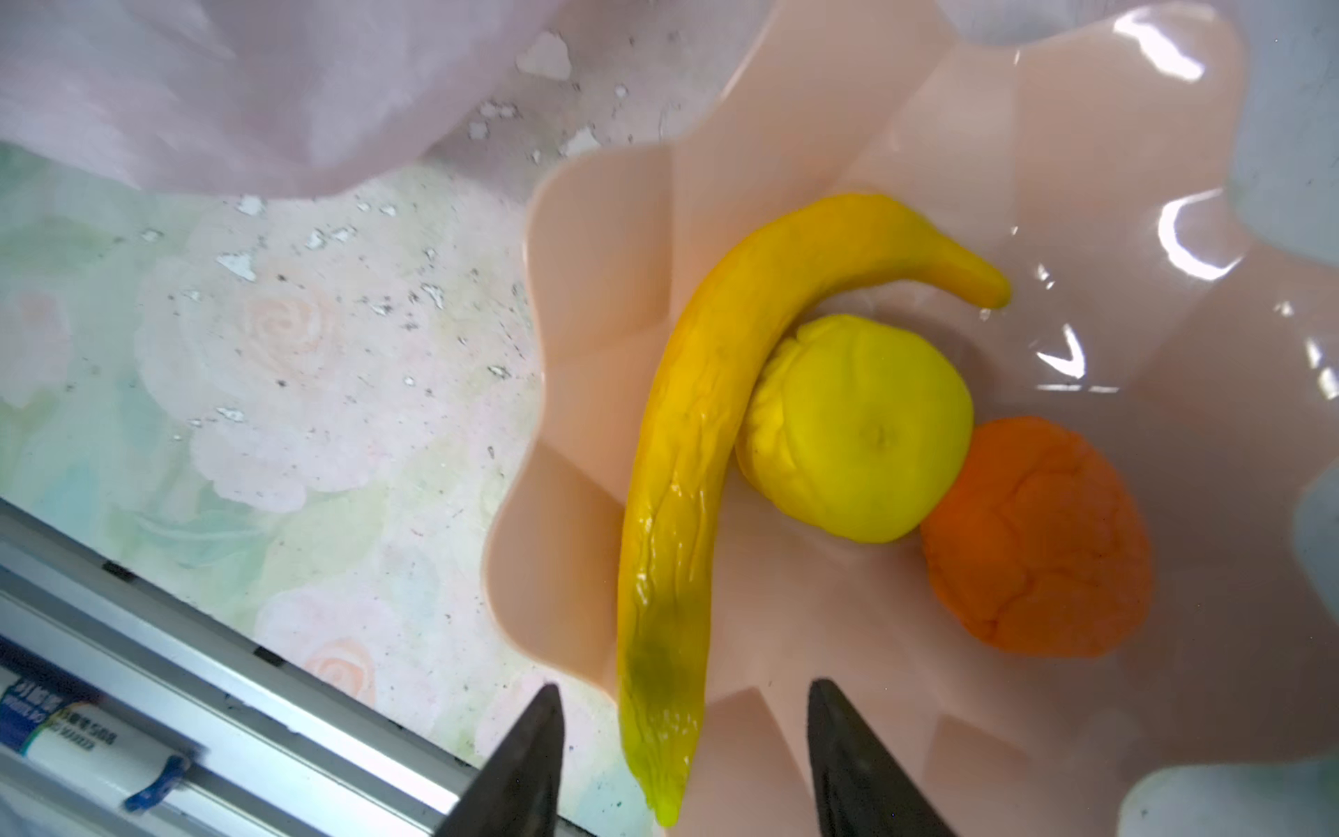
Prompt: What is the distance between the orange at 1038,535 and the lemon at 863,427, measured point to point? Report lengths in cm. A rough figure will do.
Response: 5cm

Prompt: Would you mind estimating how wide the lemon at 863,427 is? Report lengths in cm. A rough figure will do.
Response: 6cm

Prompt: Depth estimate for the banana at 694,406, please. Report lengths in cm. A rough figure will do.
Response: 12cm

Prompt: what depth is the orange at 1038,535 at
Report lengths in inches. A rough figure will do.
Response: 5in

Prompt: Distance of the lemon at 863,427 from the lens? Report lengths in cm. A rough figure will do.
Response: 12cm

